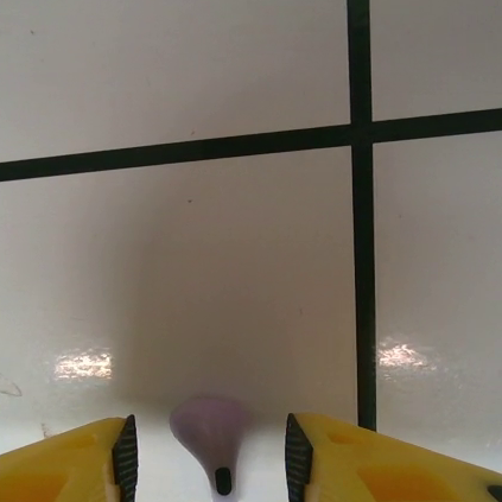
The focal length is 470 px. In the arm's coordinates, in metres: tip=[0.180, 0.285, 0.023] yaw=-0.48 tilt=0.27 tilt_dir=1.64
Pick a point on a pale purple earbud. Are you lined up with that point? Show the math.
Pale purple earbud: at (209, 425)
Spot straight below the gripper: (218, 407)
Gap right in the image ≈ -0.003 m
Gap up in the image ≈ -0.004 m
Image right, in the arm's axes = (cos(yaw), sin(yaw)) = (cos(-0.48), sin(-0.48)) = (0.887, -0.462)
Image up, in the arm's axes = (-sin(yaw), cos(yaw)) = (0.462, 0.887)
Move = gap right × image right + gap up × image up = -0.003 × (0.887, -0.462) + (-0.004) × (0.462, 0.887) = (-0.005, -0.002) m
Goal = tip + move = (0.180, 0.285) + (-0.005, -0.002) = (0.175, 0.283) m
Length of the move = √((-0.005)² + (-0.002)²) = 0.005 m
Lined up (within 0.02 m)? 0.005 < 0.02, so yes
